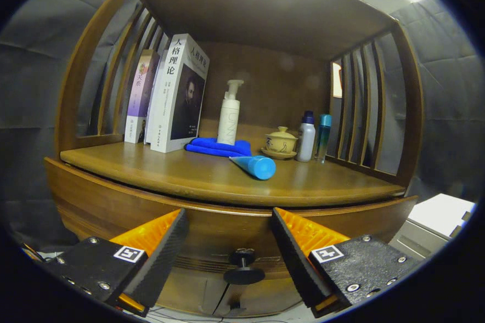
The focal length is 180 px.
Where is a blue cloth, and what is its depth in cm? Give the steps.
Position in the image: (203, 146)
Opposite edges: (187, 144), (250, 150)
Size in the image = √((250 - 187)² + (150 - 144)²) = 63 px
Actual size ≈ 12.8 cm
Distance = focal length · actual size / size in the image = 180 · 12.8 / 63 = 36.6 cm
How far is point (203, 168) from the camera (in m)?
0.24
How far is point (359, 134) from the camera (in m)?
0.34
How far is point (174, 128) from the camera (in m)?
0.32
